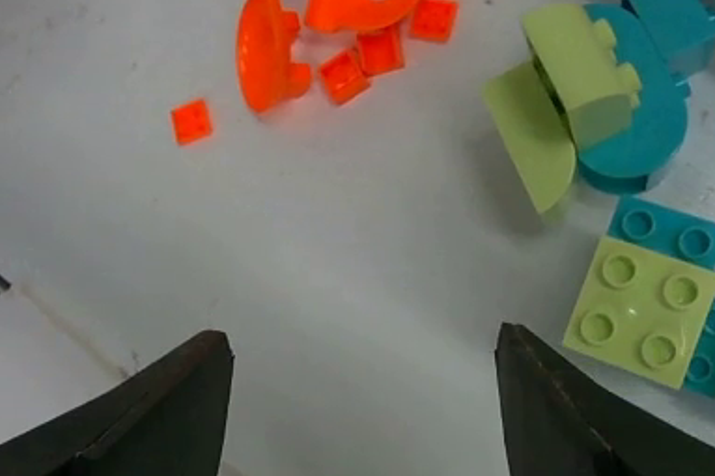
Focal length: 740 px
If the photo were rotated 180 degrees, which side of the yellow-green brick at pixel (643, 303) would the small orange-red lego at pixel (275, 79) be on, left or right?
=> right
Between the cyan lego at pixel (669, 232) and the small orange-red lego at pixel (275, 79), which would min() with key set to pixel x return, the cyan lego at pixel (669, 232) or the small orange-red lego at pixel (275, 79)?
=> the small orange-red lego
